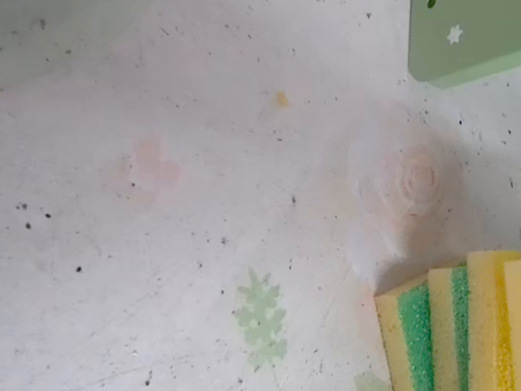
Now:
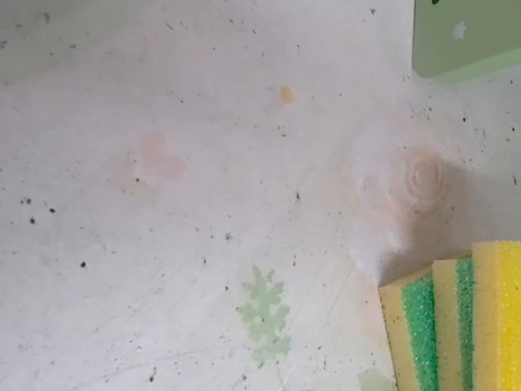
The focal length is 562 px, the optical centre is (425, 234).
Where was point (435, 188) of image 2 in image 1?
[431, 191]
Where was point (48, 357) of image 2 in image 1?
[44, 361]
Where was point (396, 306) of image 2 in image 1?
[392, 315]
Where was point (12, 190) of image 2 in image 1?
[7, 195]
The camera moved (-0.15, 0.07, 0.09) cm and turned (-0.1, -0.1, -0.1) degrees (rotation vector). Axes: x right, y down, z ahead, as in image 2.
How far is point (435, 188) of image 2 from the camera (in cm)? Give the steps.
Same point in image 1: (431, 191)
Lens distortion: small
Without the rotation = (431, 191) rotated by (0.1, 0.1, 0.1) degrees = (432, 190)
Parallax in x = 432 - 435 = -3 px, too small to triangulate
Depth ≈ 29.9 cm
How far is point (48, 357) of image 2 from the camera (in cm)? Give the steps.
Same point in image 1: (44, 361)
Lens distortion: small, but non-square pixels can throw off triangulation
Depth ≈ 16.3 cm
